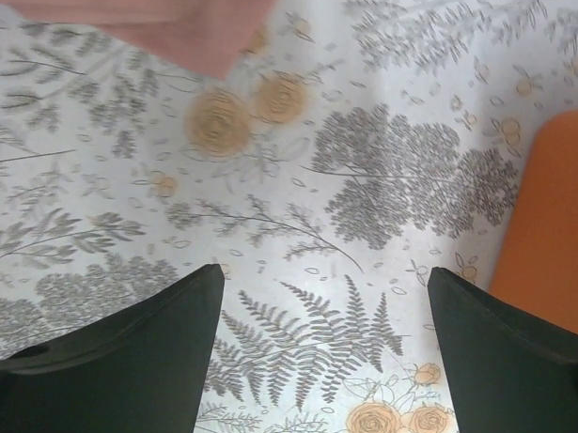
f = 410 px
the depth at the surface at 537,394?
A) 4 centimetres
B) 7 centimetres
B
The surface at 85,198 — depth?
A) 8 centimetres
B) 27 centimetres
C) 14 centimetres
B
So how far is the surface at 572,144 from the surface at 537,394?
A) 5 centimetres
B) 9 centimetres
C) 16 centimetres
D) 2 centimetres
C
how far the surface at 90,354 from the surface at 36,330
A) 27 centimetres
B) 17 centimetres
A
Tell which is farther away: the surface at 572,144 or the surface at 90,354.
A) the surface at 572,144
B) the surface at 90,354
A
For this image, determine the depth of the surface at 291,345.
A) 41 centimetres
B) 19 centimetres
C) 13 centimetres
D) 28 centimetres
D
